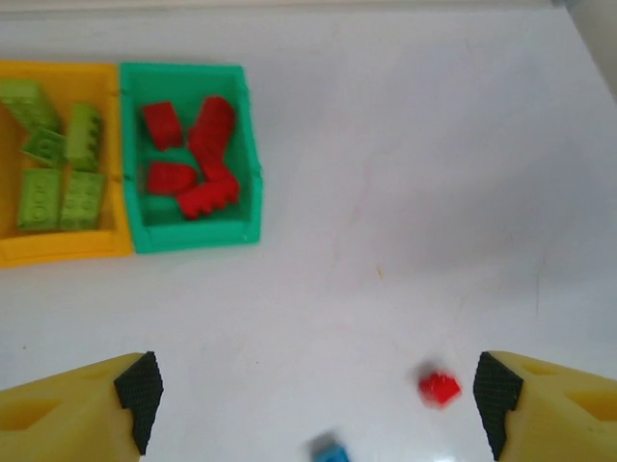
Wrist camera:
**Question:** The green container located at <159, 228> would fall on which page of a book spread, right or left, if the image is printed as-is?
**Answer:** left

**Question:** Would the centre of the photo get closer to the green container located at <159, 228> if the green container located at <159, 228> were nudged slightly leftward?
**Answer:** no

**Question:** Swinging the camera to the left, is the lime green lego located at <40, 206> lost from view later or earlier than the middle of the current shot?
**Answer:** later

